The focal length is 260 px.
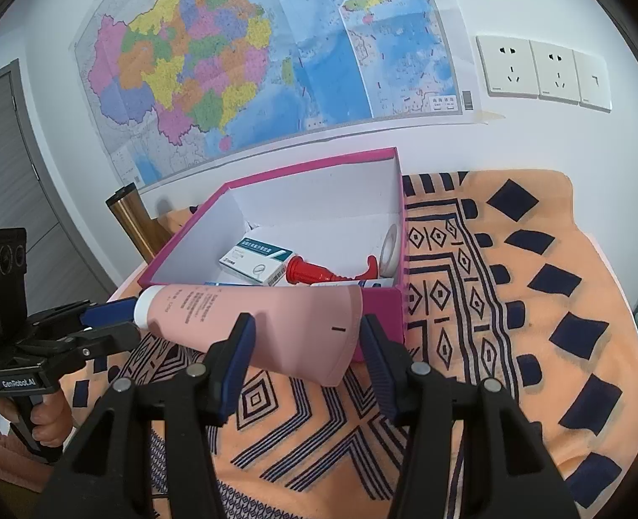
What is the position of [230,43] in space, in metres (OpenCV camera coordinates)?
(-0.138, -0.351, 0.290)

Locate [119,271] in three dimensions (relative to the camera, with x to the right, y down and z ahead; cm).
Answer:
(-114.5, 7.6, 115.9)

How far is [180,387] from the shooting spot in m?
0.064

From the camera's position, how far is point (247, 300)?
139 millimetres

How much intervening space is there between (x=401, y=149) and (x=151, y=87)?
52.6 centimetres

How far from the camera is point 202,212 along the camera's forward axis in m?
0.365

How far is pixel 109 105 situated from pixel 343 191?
0.687 meters

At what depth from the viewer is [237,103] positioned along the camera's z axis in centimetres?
36.8

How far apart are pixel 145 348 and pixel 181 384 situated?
340 mm

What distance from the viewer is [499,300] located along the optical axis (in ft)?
0.717

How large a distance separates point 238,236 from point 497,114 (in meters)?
0.468

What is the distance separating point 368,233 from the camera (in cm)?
36.3

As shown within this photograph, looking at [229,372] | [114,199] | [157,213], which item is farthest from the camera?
[157,213]

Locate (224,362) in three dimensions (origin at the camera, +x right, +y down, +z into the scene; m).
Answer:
(-0.032, 0.035, 0.079)

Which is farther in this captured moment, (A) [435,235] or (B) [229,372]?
(A) [435,235]

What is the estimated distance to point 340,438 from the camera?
173mm

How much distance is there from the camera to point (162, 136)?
0.460 m

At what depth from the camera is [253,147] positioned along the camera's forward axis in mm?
418

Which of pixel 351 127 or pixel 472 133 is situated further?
pixel 351 127

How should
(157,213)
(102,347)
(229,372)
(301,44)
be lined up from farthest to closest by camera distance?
(157,213) → (301,44) → (102,347) → (229,372)

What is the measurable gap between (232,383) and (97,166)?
1007mm

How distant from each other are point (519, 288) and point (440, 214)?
0.166 meters

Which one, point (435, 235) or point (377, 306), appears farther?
point (435, 235)
